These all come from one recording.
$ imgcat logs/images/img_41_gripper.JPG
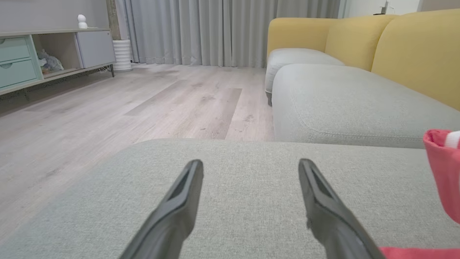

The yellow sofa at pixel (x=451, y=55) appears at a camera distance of 0.81 m.
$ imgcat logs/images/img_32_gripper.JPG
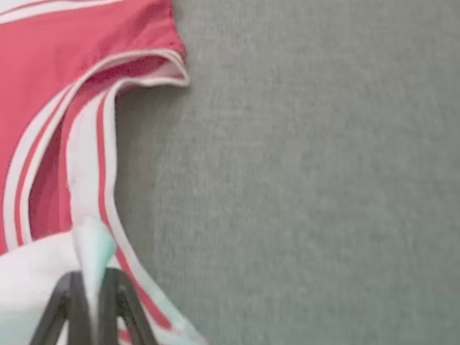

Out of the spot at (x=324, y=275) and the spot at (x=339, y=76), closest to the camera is the spot at (x=324, y=275).
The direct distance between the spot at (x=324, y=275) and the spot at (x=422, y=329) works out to 0.03 m.
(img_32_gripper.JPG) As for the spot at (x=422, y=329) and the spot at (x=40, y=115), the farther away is the spot at (x=40, y=115).
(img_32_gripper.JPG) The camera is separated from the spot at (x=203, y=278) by 0.18 m.
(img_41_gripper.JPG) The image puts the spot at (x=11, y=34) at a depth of 1.61 m.
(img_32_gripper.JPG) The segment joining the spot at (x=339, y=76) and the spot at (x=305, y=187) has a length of 0.06 m.
